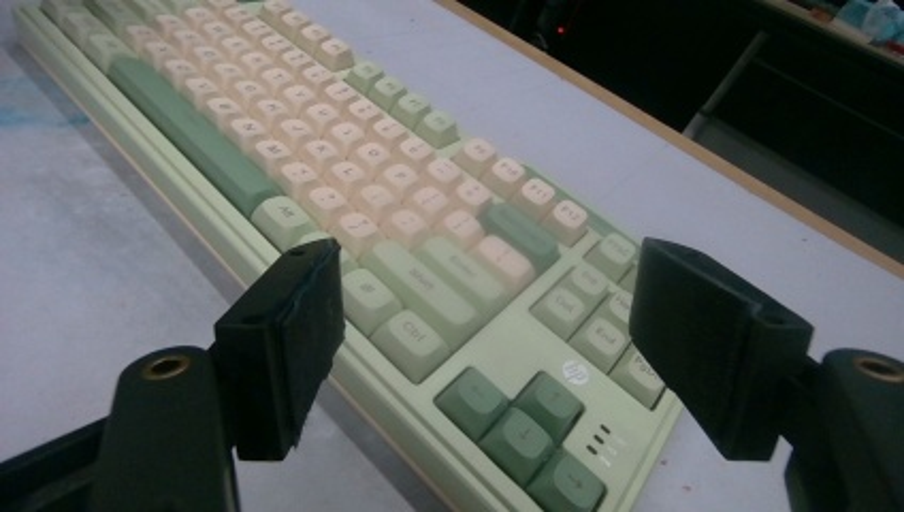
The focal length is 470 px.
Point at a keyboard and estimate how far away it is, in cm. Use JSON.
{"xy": [286, 144], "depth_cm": 21.5}
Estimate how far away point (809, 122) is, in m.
1.332
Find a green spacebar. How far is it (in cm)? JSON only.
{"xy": [212, 152], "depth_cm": 19.3}
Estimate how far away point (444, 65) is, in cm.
39.7
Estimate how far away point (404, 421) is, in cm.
14.5
